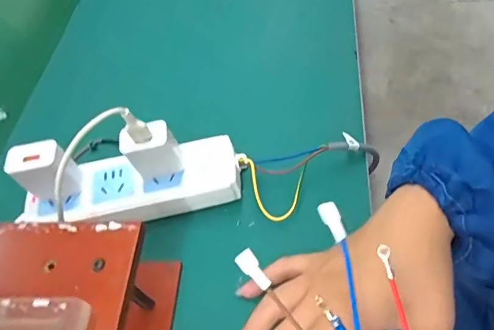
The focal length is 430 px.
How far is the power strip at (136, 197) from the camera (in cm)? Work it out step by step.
Edges: (16, 219), (240, 175)
Physical size ≈ 19.2 cm
Size in the image = √((240 − 16)² + (219 − 175)²) = 228 px
Distance = focal length × physical size / size in the image = 430 × 19.2 / 228 = 36.2 cm
